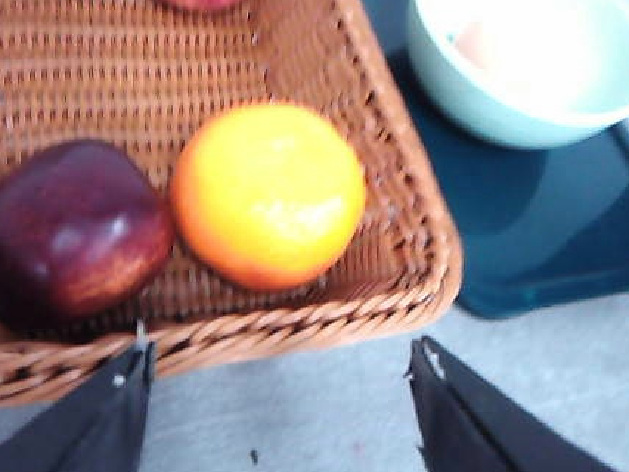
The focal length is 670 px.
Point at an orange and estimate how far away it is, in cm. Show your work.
Position in the image: (267, 183)
Edge pixels: (202, 128), (335, 260)
Span in the image = √((335 - 202)² + (260 - 128)²) = 187 px
True span ≈ 7.3 cm
Depth = focal length × true span / span in the image = 670 × 7.3 / 187 = 26.2 cm
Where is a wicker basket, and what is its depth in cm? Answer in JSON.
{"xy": [6, 67], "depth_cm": 31.1}
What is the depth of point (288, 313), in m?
0.229
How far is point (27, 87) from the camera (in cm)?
30.8
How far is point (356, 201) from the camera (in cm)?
25.7
